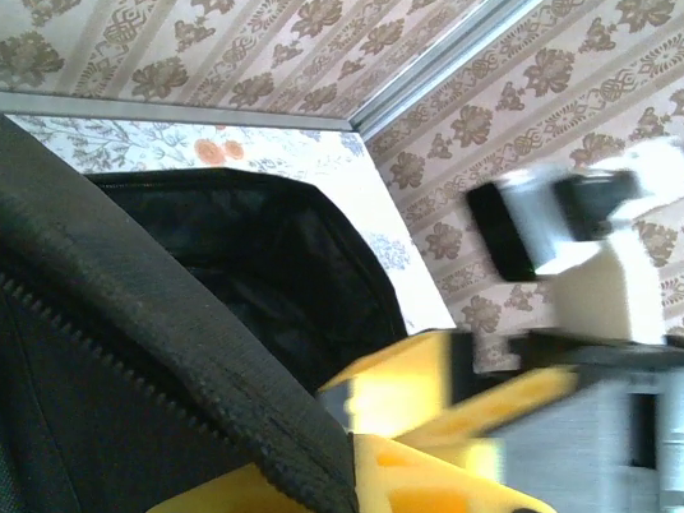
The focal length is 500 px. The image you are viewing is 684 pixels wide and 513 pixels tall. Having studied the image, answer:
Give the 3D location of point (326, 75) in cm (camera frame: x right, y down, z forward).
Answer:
(-2.3, -25.9, 72.3)

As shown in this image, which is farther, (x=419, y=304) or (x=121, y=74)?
(x=419, y=304)

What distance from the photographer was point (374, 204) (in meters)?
0.800

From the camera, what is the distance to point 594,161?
2.329 ft

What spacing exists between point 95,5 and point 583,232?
17.50 inches

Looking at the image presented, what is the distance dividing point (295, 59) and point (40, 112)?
1.022ft

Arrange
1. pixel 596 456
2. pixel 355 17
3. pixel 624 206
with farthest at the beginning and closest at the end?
pixel 355 17 > pixel 624 206 > pixel 596 456

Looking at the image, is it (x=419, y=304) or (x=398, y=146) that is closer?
(x=419, y=304)

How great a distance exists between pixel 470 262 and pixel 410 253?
0.367ft

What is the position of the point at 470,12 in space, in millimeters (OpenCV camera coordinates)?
(189, -359, 742)

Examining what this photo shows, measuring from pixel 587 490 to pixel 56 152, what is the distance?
489mm

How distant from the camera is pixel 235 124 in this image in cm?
66.3

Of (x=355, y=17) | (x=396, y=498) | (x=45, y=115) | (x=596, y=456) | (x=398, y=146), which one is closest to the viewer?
(x=396, y=498)

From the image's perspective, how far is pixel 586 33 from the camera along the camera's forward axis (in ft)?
2.271

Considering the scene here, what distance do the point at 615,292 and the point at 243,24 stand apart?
0.496 meters

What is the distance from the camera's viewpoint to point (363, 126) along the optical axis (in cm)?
89.8

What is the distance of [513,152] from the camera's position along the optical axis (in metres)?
0.775

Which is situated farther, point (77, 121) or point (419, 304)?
point (419, 304)

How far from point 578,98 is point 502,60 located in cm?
13.0

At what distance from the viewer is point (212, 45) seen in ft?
1.791

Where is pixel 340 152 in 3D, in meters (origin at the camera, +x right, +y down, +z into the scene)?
(-0.003, -0.165, 0.796)

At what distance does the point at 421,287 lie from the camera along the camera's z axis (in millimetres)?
790

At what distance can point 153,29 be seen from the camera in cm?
48.4
